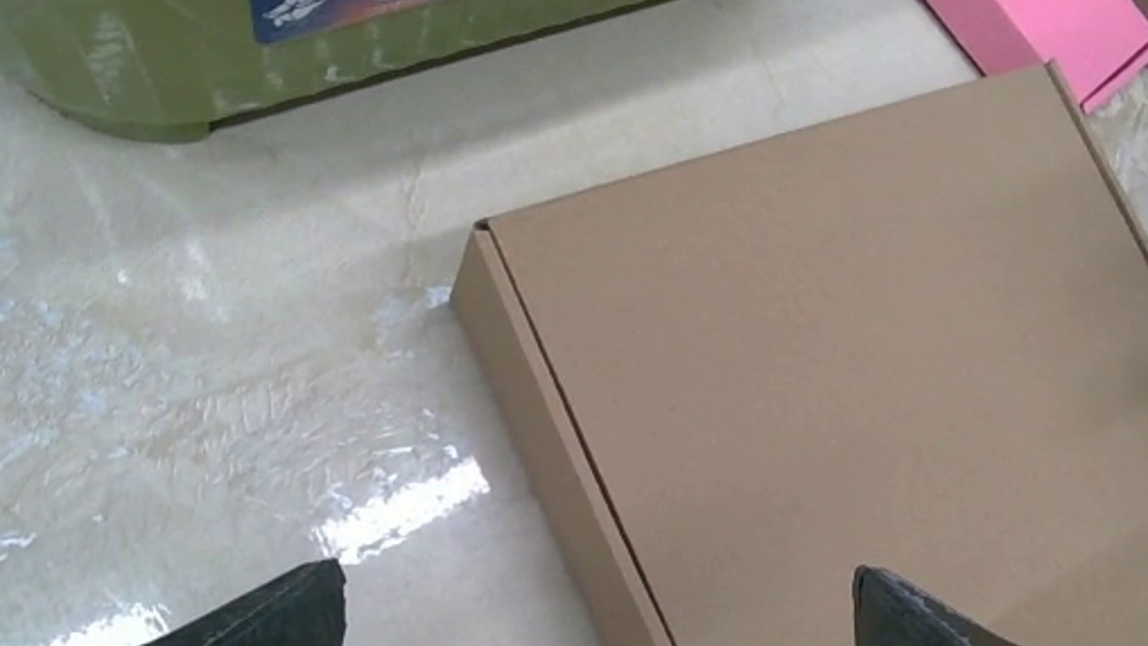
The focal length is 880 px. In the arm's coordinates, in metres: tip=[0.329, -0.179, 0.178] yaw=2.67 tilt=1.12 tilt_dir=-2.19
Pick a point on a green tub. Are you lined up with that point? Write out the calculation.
Green tub: pixel (177, 23)
Going straight down, the gripper lands at: (474, 624)
Error right in the image: about -0.096 m
Error up in the image: about 0.150 m
Image right, in the arm's axes = (cos(yaw), sin(yaw)) = (cos(2.67), sin(2.67)) = (-0.891, 0.454)
Image up, in the arm's axes = (-sin(yaw), cos(yaw)) = (-0.454, -0.891)
Move = error right * image right + error up * image up = -0.096 * (-0.891, 0.454) + 0.150 * (-0.454, -0.891) = (0.017, -0.177) m
New position = tip + move = (0.329, -0.179) + (0.017, -0.177) = (0.346, -0.356) m
Distance to move = sqrt(0.017^2 + (-0.177)^2) = 0.178 m
Lined up (within 0.02 m)? 0.178 >= 0.02, so no
